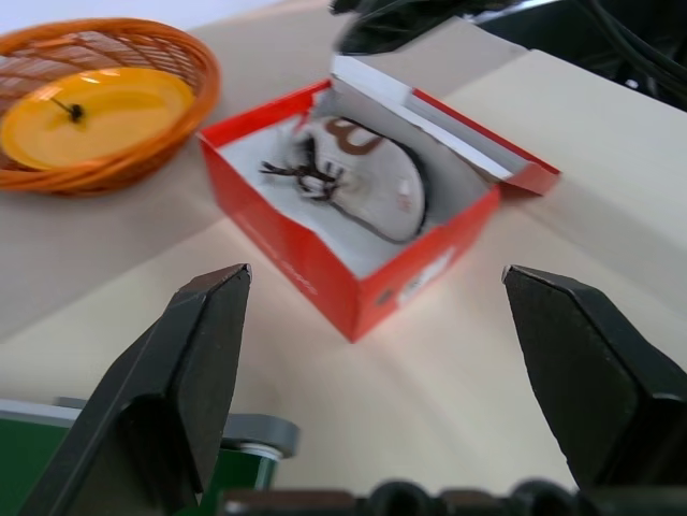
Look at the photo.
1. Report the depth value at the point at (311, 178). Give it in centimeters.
approx. 36.8 centimetres
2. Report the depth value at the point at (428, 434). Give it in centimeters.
approx. 26.7 centimetres
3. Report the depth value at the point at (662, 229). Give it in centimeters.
approx. 39.0 centimetres
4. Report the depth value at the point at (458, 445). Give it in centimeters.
approx. 26.3 centimetres
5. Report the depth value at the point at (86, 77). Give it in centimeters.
approx. 45.6 centimetres
